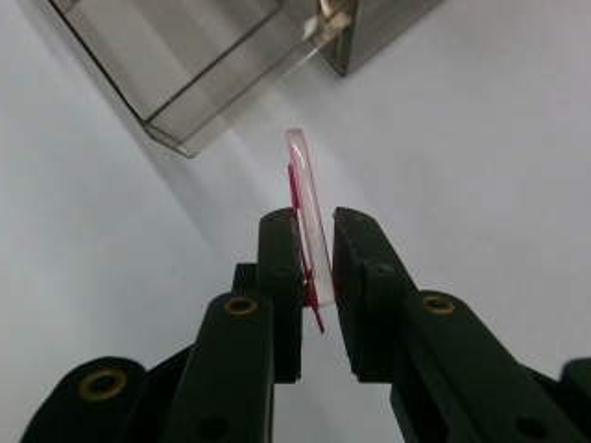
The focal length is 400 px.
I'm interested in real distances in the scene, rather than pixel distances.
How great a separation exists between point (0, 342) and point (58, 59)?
5.17 inches

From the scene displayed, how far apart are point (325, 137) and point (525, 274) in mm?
98

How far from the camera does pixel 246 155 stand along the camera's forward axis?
174 mm

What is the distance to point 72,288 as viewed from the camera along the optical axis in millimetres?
172

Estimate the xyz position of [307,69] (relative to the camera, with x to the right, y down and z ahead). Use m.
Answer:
(0.005, -0.067, 0.175)

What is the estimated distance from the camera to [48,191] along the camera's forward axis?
0.582 ft

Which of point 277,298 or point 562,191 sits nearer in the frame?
point 277,298

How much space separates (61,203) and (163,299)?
64mm

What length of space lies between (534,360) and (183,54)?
19.6 cm

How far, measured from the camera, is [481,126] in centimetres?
16.9

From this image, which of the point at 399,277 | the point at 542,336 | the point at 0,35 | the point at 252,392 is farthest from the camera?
the point at 0,35

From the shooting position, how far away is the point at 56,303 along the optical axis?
0.17 m

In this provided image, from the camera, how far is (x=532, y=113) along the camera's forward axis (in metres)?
0.17

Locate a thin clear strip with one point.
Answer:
(309,198)

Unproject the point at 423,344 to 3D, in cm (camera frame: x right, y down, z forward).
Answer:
(2.0, 1.9, 6.4)

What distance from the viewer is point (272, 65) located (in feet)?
0.45

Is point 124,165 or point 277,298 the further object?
point 124,165

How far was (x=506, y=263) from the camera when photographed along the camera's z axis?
0.536ft
